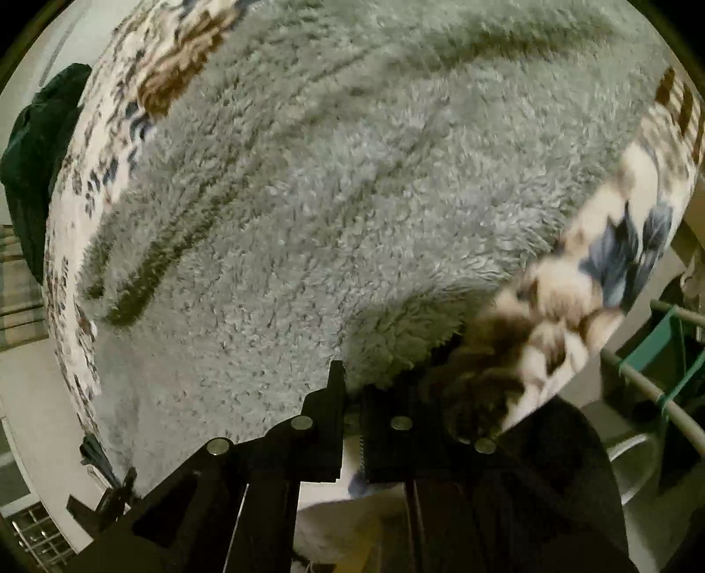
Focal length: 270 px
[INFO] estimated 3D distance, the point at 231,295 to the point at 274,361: 4.2 cm
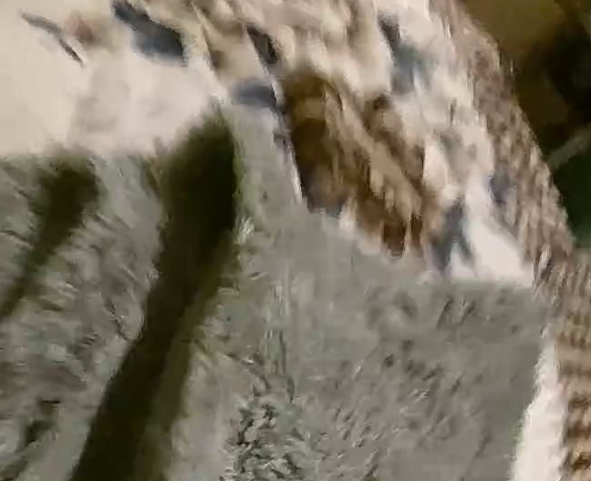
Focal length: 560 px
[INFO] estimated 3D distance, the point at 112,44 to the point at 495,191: 34.9 cm
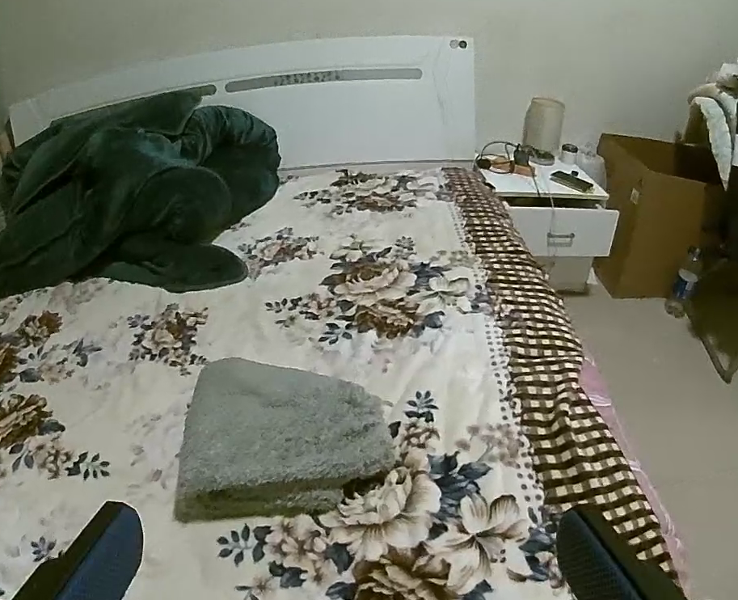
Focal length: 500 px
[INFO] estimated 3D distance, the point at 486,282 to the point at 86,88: 156.1 cm
